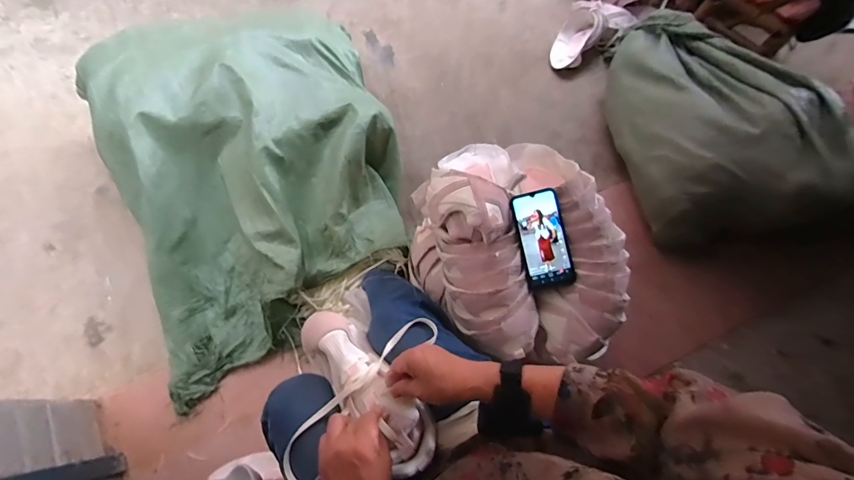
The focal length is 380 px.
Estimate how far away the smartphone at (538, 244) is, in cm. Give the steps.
Opposite edges: (531, 191), (554, 286)
True size across the view ≈ 16.5 cm
Size in pixels = √((554 - 531)² + (286 - 191)²) = 98 px
Distance from the camera = focal length × true size / size in pixels = 380 × 16.5 / 98 = 64.0 cm
